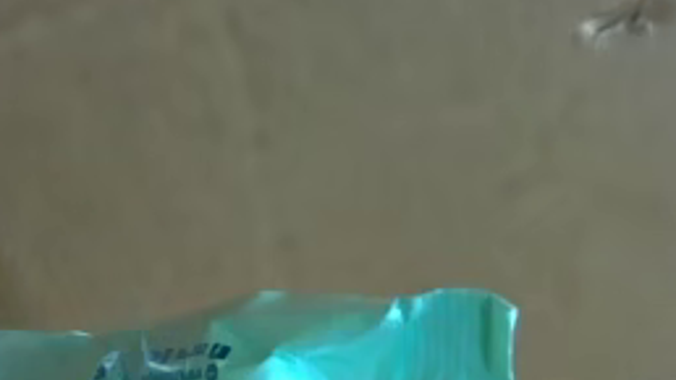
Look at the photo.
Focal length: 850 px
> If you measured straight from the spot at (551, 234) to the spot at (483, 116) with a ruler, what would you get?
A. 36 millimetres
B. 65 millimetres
A. 36 millimetres
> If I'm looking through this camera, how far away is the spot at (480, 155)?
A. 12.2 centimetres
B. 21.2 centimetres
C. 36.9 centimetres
B. 21.2 centimetres
